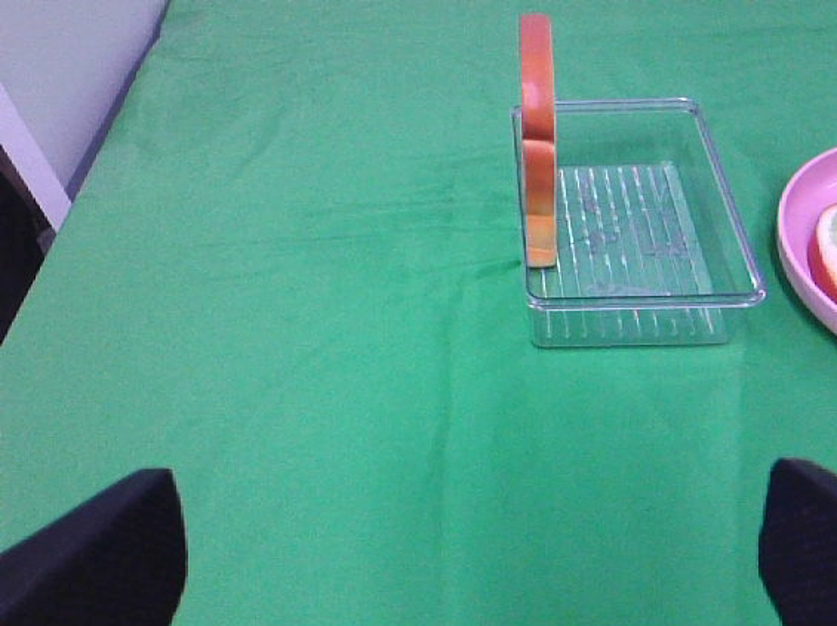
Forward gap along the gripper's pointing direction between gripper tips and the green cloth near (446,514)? 22.0 centimetres
